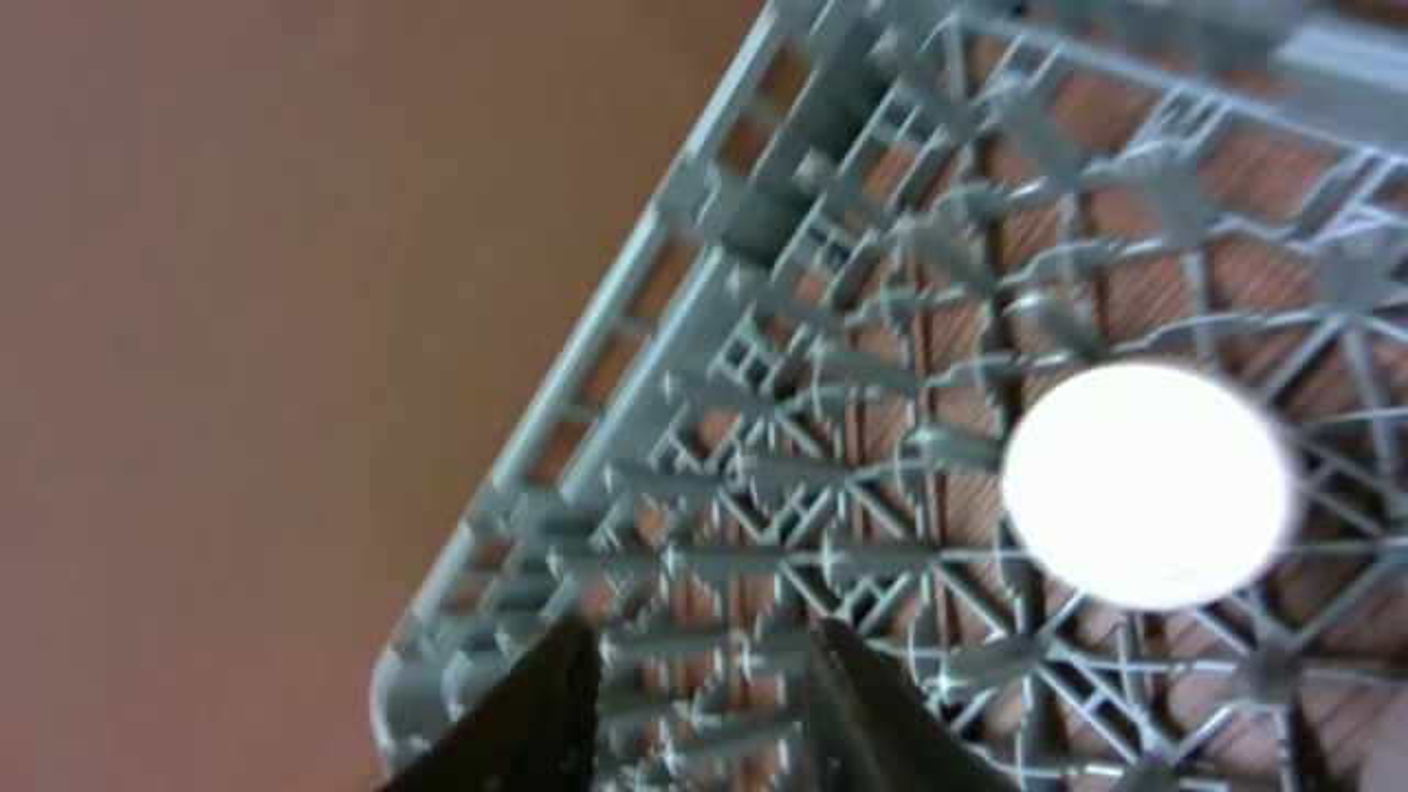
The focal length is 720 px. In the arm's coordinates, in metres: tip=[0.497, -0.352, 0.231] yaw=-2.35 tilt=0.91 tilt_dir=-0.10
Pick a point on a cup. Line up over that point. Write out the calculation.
Cup: pixel (1145, 485)
Going straight down, the gripper lands at: (1075, 597)
Error right in the image ≈ 0.040 m
Error up in the image ≈ 0.031 m
Image right, in the arm's axes = (cos(yaw), sin(yaw)) = (cos(-2.35), sin(-2.35)) = (-0.703, -0.711)
Image up, in the arm's axes = (-sin(yaw), cos(yaw)) = (0.711, -0.703)
Move = error right × image right + error up × image up = 0.040 × (-0.703, -0.711) + 0.031 × (0.711, -0.703) = (-0.006, -0.050) m
New position = tip + move = (0.497, -0.352) + (-0.006, -0.050) = (0.491, -0.402) m
Distance to move = √((-0.006)² + (-0.050)²) = 0.050 m
Lined up already (within 0.02 m)? 0.050 ≥ 0.02, so no
